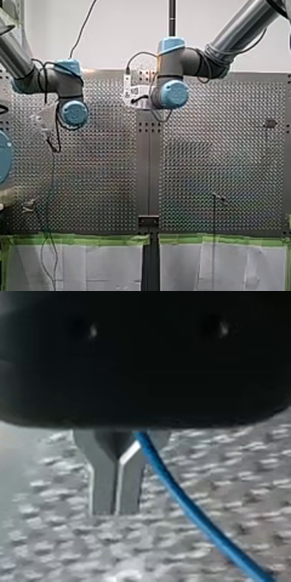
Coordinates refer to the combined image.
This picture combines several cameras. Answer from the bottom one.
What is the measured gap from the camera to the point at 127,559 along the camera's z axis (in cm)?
34.7

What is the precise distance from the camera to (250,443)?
0.364m

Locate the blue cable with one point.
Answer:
(235, 553)

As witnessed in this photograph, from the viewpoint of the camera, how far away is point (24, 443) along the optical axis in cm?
40.7

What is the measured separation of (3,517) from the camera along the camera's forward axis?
383 mm

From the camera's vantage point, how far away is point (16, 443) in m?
0.409

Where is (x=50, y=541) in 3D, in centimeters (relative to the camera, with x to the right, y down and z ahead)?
(-5.9, 6.5, 36.5)

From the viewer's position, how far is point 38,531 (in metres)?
0.371

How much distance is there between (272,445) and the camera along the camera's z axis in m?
0.359

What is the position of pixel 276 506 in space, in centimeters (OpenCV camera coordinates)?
(7.2, 3.9, 34.1)

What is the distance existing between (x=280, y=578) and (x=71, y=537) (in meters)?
0.123

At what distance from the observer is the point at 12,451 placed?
40.6cm
